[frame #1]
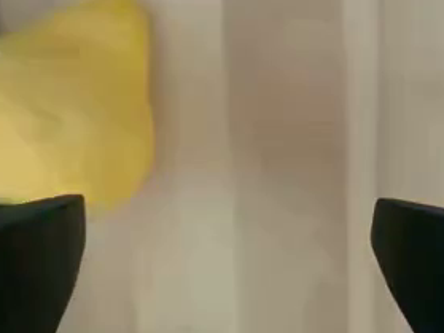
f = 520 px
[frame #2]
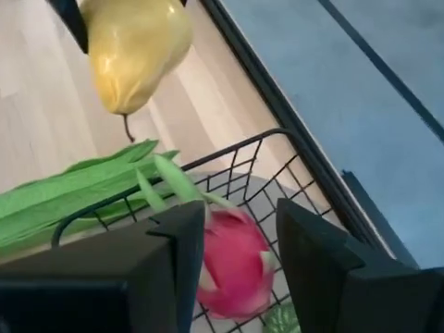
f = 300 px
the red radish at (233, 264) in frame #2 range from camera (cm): 24.7
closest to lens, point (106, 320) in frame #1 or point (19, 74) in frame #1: point (19, 74) in frame #1
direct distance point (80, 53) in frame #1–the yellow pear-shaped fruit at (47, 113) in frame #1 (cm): 2.5
